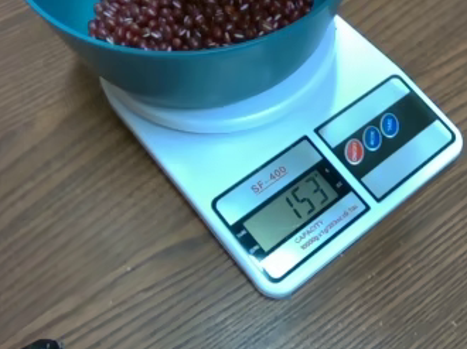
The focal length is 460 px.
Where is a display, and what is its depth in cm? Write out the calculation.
Pixel: (309, 195)
Edge pixels: (254, 237), (327, 182)
Apparent size = √((327 − 254)² + (237 − 182)²) = 91 px
Physical size ≈ 5.1 cm
Depth = focal length × physical size / apparent size = 460 × 5.1 / 91 = 25.8 cm
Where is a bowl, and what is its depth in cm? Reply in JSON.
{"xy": [204, 78], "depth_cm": 19.9}
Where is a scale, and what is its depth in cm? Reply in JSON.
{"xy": [293, 166], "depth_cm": 25.4}
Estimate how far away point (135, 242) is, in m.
0.254
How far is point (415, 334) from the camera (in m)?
0.239
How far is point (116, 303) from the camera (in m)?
0.240
